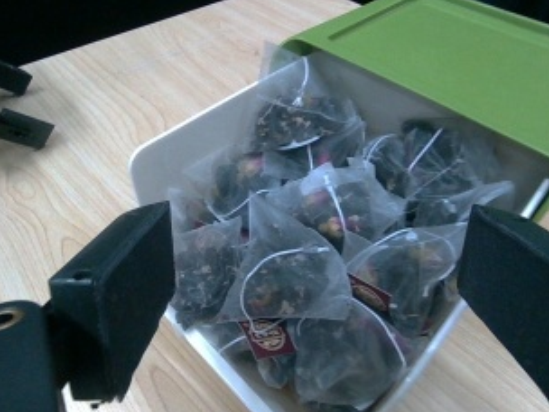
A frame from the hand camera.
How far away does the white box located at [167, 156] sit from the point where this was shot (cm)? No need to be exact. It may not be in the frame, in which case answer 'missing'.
18
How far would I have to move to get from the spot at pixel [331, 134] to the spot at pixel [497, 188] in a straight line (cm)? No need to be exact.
8
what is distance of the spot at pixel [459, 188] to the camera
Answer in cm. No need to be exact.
17
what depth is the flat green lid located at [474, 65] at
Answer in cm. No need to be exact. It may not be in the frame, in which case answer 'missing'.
20
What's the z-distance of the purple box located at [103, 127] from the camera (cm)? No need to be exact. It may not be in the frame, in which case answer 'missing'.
missing
